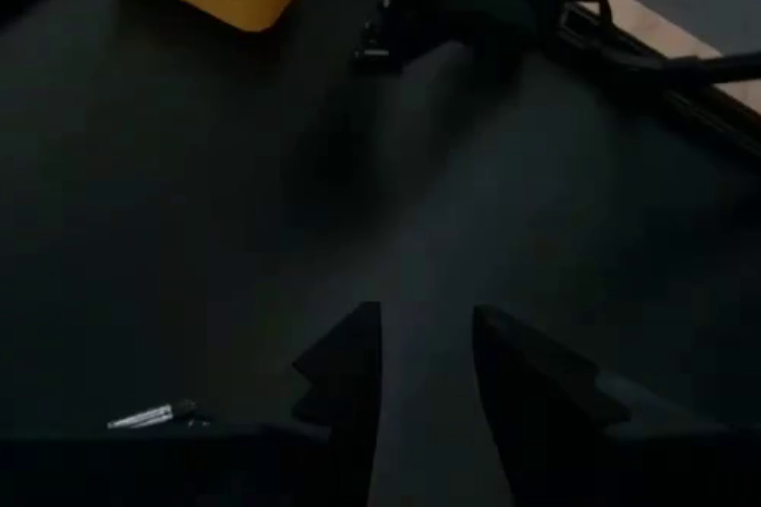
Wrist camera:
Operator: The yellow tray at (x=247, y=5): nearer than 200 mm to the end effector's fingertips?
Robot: no
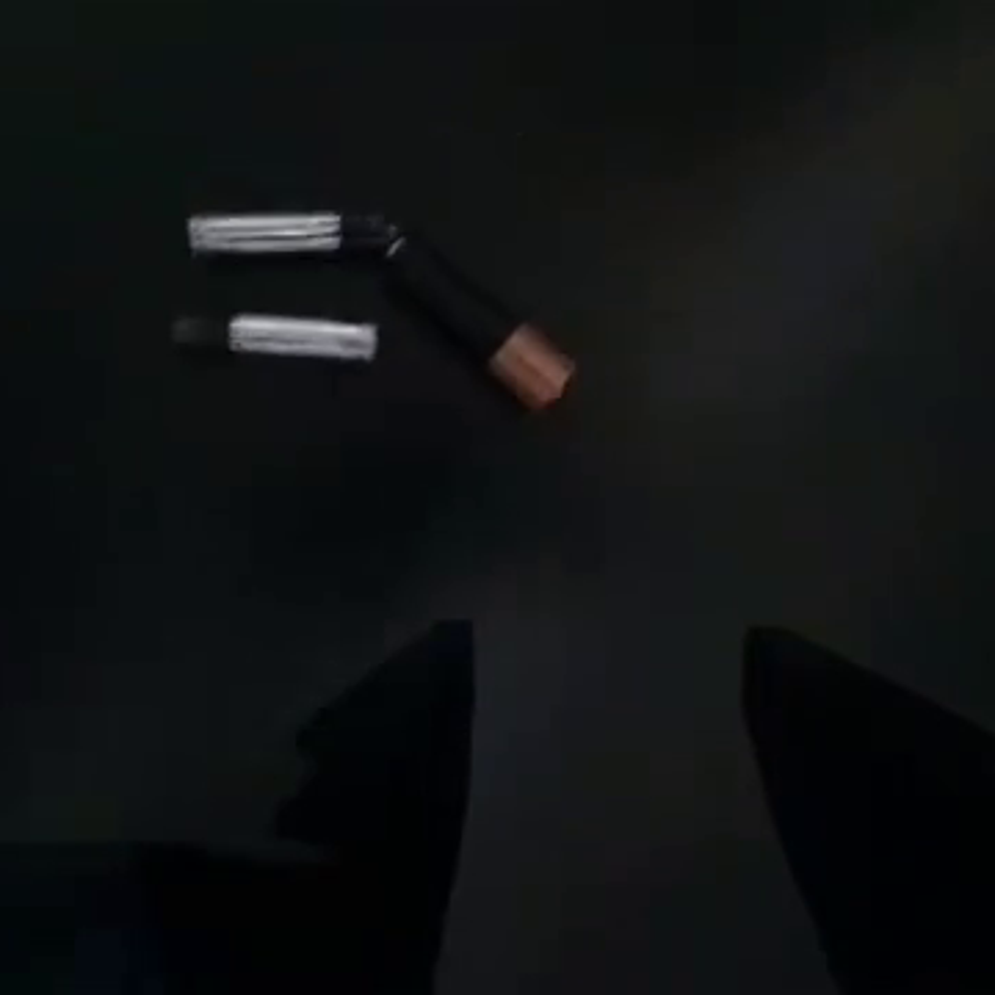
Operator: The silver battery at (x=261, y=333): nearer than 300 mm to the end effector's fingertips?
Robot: yes
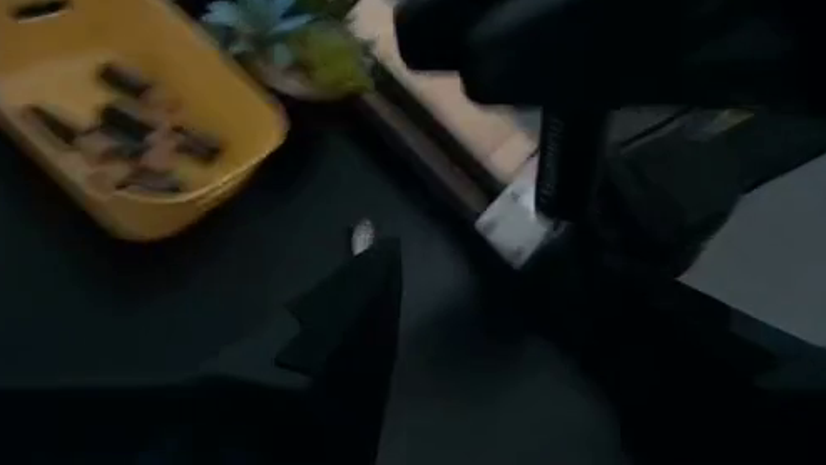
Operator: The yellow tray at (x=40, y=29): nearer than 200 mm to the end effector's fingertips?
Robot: no
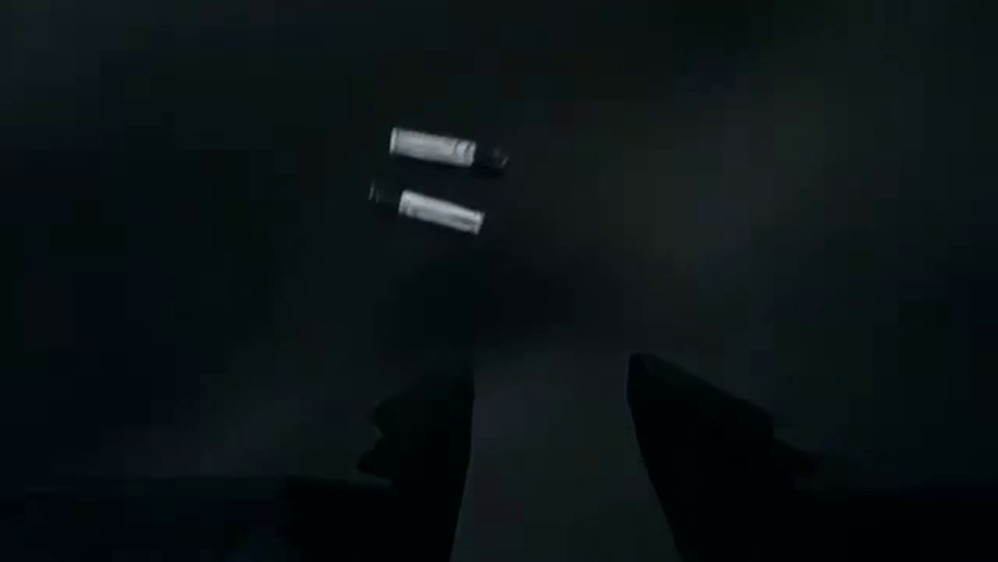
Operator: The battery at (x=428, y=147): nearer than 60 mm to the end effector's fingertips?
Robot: no
